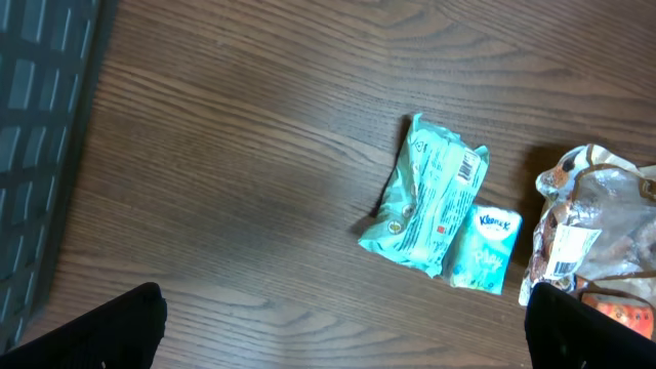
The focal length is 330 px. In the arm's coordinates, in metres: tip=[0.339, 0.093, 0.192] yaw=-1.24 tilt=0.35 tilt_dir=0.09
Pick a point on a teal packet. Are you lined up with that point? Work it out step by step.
Teal packet: at (436, 179)
Spot straight below the gripper: (308, 196)
Offset right in the picture ~ 0.105 m
Offset up in the picture ~ 0.018 m
Picture right, in the arm's axes = (cos(yaw), sin(yaw)) = (cos(-1.24), sin(-1.24)) = (0.325, -0.946)
Picture up, in the arm's axes = (-sin(yaw), cos(yaw)) = (0.946, 0.325)
Move = offset right * picture right + offset up * picture up = 0.105 * (0.325, -0.946) + 0.018 * (0.946, 0.325) = (0.051, -0.093) m
Goal = tip + move = (0.339, 0.093) + (0.051, -0.093) = (0.390, 0.000) m
Length of the move = sqrt(0.051**2 + (-0.093)**2) = 0.106 m
Lined up (within 0.02 m)? 0.106 >= 0.02, so no
